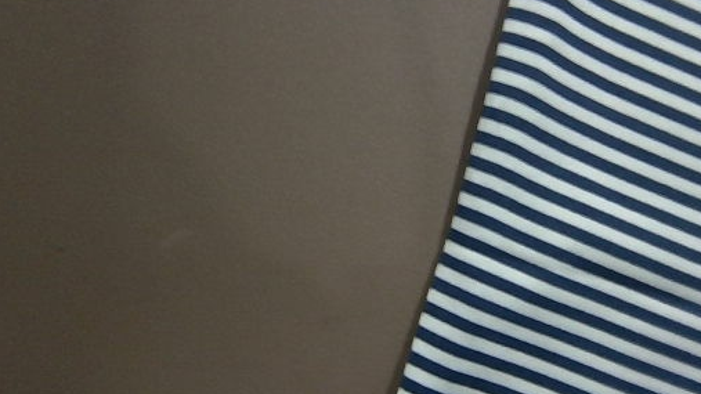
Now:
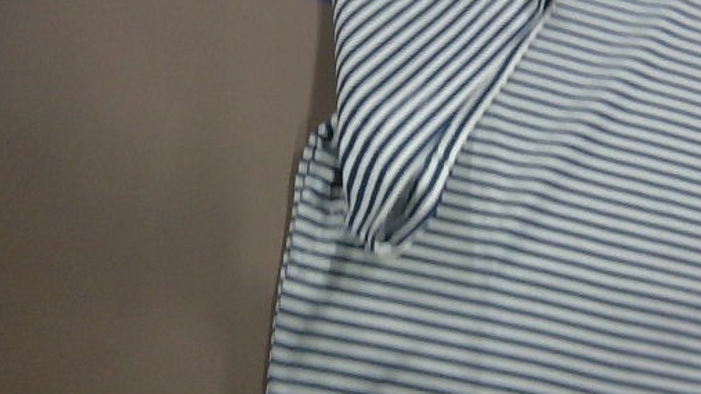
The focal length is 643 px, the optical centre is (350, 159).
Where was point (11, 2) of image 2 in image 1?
out of view
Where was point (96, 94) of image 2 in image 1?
out of view
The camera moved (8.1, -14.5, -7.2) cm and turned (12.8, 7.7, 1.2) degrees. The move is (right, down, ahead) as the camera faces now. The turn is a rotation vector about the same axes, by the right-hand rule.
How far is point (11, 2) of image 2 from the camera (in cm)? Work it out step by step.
In image 1: out of view, so can't triangulate
Estimated depth ≈ 27.7 cm
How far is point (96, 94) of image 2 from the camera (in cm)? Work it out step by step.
In image 1: out of view, so can't triangulate
Estimated depth ≈ 27.5 cm
